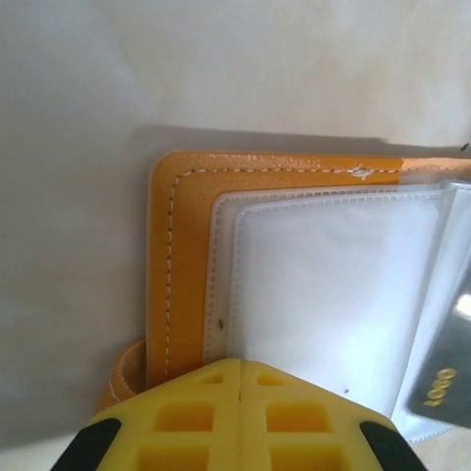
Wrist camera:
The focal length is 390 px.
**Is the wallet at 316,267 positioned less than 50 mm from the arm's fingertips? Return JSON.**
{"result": true}

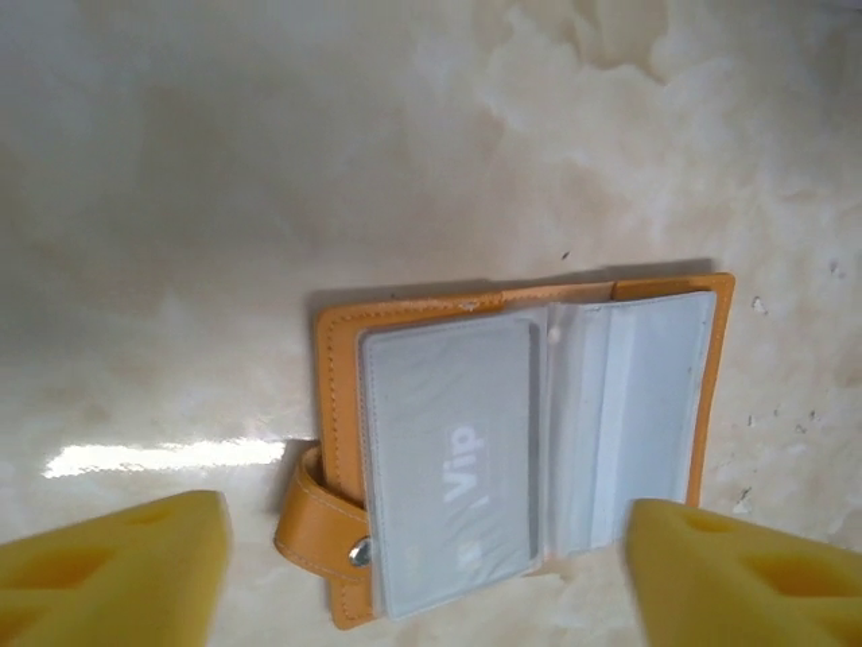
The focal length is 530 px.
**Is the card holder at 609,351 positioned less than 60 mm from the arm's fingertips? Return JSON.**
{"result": false}

